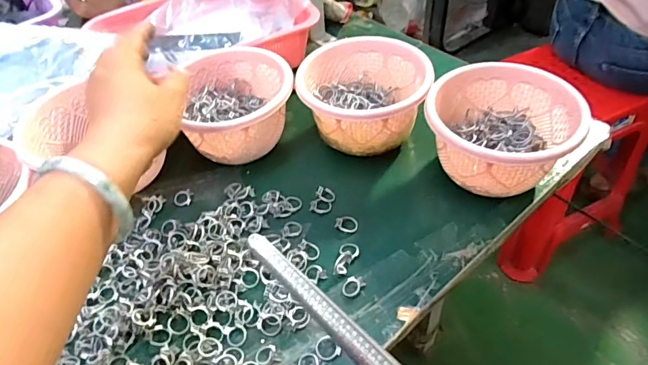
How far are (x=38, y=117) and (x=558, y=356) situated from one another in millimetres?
1111

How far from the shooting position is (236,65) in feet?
1.832

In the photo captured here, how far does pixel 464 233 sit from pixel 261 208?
210mm

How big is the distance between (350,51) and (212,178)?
228mm

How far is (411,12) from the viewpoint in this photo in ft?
6.182

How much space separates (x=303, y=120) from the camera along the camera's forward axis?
0.578m

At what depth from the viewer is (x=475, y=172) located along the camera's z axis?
42.7 cm

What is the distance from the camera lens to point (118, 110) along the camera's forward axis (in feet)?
0.992

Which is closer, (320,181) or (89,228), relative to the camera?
(89,228)

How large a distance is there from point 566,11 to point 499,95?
2.076ft

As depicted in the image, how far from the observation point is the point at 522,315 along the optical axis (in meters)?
1.096

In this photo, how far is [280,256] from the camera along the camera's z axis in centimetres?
28.2

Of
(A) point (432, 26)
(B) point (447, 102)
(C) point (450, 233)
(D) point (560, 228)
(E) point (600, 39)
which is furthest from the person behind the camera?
(A) point (432, 26)

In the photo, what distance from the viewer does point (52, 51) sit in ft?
1.960

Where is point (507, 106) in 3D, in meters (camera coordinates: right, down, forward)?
(0.205, -0.085, 0.500)

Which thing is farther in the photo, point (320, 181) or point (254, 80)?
point (254, 80)

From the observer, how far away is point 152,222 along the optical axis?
0.482 metres

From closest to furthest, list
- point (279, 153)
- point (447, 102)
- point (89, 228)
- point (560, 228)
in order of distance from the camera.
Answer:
point (89, 228)
point (447, 102)
point (279, 153)
point (560, 228)

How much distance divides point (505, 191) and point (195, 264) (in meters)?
0.310

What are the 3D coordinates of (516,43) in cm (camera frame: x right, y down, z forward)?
(78.2, -56.7, 181.7)

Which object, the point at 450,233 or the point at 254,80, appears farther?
the point at 254,80

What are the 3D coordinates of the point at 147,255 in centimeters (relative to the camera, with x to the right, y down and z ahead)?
(-17.8, 7.4, 45.0)

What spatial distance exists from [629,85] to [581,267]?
473 mm
